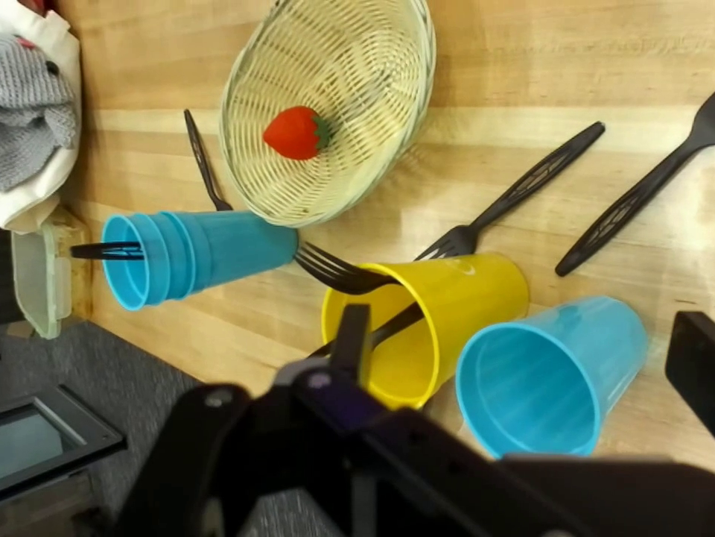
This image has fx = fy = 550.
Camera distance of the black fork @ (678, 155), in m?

0.308 m

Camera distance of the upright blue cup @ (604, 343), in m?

0.275 m

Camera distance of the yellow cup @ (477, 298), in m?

0.324 m

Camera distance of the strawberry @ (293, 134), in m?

0.447 m

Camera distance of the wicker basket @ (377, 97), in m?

0.433 m

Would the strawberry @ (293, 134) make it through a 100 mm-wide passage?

yep

